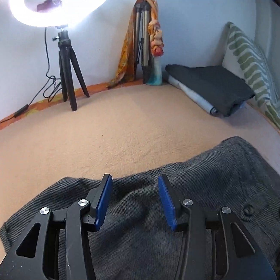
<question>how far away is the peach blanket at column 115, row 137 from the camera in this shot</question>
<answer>23.7cm.</answer>
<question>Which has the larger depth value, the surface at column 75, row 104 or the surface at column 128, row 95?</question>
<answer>The surface at column 128, row 95.</answer>
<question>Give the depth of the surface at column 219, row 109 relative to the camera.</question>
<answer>28.6cm.</answer>
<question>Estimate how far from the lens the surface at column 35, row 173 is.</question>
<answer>17.0cm.</answer>
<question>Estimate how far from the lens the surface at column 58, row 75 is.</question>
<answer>33.0cm.</answer>
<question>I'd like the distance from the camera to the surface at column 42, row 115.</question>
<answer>28.5cm.</answer>
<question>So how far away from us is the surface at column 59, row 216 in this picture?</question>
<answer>5.9cm.</answer>
